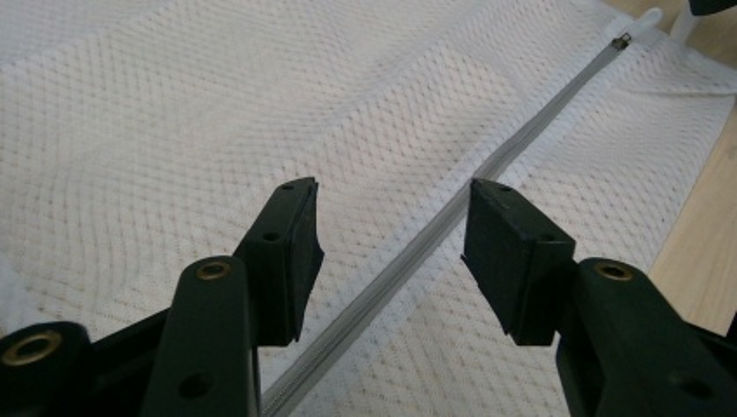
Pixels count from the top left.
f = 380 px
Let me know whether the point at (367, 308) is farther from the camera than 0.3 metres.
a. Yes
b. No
b
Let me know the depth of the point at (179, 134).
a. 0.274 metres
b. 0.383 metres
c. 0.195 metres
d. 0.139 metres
c
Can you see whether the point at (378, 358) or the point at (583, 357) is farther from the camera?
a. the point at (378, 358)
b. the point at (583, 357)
a
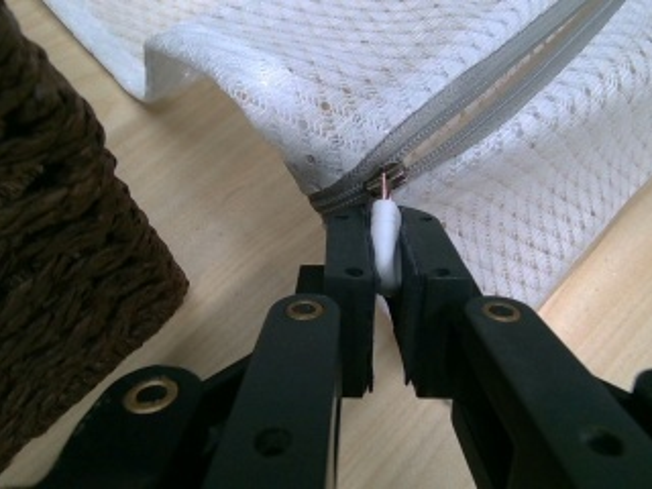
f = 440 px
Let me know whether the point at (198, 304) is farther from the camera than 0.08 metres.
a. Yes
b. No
a
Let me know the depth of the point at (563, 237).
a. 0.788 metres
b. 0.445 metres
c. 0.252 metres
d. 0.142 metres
d
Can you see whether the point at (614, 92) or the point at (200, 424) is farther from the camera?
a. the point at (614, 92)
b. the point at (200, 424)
a
